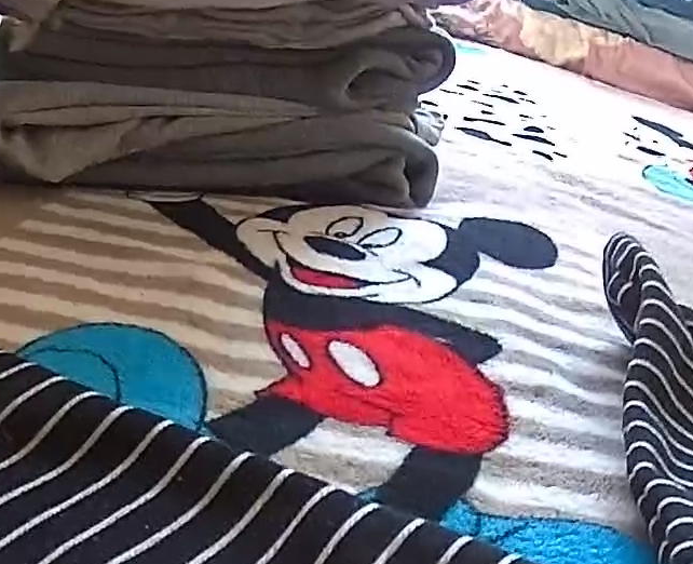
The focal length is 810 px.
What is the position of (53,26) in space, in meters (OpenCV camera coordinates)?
(-0.146, -0.126, 0.362)

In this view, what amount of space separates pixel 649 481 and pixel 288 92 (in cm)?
28.1

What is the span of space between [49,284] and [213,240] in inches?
3.24

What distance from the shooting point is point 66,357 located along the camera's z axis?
0.254m

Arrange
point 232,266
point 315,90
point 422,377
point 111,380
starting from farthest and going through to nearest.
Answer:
point 315,90 > point 232,266 > point 422,377 > point 111,380

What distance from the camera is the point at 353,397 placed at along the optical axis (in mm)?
259

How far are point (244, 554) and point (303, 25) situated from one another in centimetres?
28.9

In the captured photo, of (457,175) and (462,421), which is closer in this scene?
(462,421)

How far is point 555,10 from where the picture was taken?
1.147 metres

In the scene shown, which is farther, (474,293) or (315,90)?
(315,90)

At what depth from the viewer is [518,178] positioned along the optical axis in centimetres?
52.9

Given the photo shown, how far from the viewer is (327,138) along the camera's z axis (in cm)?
42.2

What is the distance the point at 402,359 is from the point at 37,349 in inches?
5.04

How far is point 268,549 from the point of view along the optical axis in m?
0.181

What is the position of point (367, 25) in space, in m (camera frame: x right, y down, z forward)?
(0.007, -0.133, 0.404)

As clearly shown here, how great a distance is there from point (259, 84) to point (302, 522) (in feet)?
0.902

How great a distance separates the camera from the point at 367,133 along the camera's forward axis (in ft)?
1.401

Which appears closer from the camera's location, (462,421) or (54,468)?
(54,468)

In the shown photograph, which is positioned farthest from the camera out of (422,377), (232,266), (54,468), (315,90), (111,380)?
(315,90)

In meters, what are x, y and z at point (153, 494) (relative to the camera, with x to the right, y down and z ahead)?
(-0.050, 0.051, 0.193)

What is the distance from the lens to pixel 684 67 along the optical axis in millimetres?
1128

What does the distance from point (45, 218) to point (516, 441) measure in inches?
9.27

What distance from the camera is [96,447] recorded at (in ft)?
0.656
